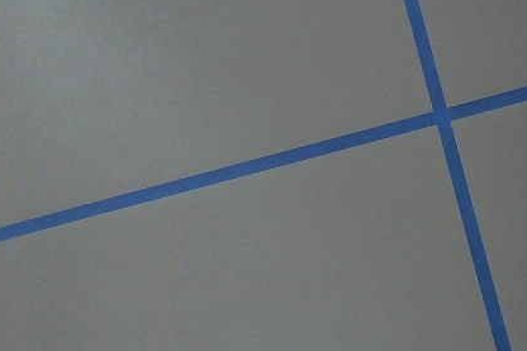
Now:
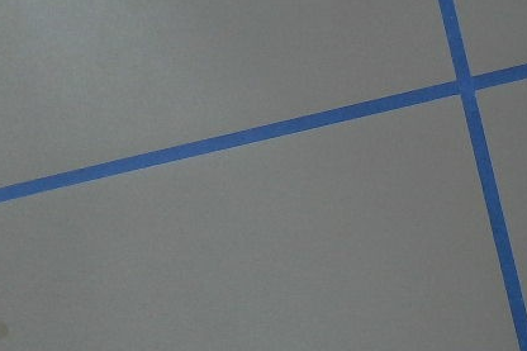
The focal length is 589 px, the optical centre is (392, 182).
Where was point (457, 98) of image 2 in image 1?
[435, 128]
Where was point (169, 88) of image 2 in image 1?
[159, 127]
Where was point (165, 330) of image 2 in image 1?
out of view
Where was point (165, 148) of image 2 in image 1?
[157, 185]
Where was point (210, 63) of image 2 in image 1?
[198, 102]
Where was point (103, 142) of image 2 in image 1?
[97, 180]
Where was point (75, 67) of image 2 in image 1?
[69, 110]
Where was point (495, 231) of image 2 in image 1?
[475, 254]
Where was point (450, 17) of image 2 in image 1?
[425, 51]
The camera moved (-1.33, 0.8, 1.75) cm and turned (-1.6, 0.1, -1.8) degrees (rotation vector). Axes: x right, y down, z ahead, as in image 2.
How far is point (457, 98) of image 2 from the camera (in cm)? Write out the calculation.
Same point in image 1: (435, 128)
Lens distortion: small
With the camera's turn undone = (435, 128) rotated by (1.6, -0.1, 1.8) degrees = (436, 113)
Parallax in x = 436 − 457 = -21 px
Pixels from centre = 436 − 392 = 44 px
Depth = (focal length × move right − pixels from centre × move ahead) ÷ parallax = (589 × (-1.33) − 44 × 1.75) ÷ (-21) = (-783.37 − 77) ÷ (-21) = -860.37 ÷ (-21) = 41.0 cm
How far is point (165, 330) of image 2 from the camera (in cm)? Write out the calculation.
Same point in image 1: out of view, so can't triangulate
Depth by eye ≈ 41.4 cm
